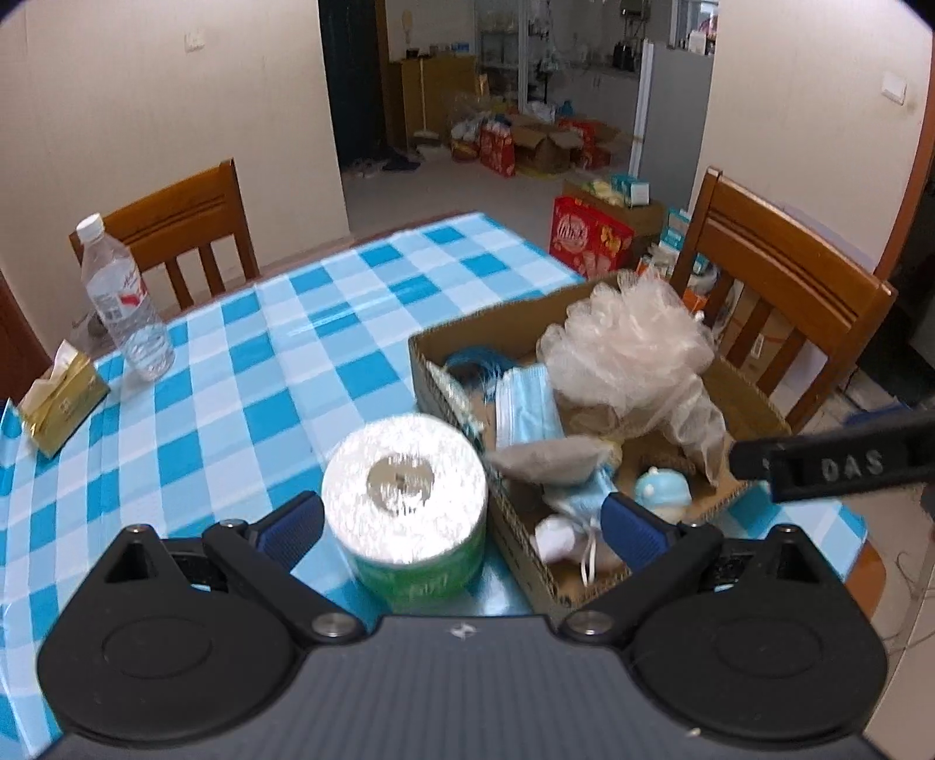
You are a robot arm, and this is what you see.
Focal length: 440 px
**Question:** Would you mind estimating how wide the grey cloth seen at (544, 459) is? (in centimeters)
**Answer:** Looks like 3.2 centimeters.

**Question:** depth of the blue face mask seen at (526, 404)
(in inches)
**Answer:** 14.0 inches or so.

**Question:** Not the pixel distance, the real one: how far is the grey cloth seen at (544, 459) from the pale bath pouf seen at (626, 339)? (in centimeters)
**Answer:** It comes to 10.8 centimeters.

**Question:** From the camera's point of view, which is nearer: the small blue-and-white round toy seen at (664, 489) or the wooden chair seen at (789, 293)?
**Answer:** It's the small blue-and-white round toy.

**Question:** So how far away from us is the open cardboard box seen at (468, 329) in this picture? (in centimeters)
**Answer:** The camera is 38.7 centimeters from the open cardboard box seen at (468, 329).

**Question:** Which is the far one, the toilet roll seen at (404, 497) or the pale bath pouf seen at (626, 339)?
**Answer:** Probably the pale bath pouf.

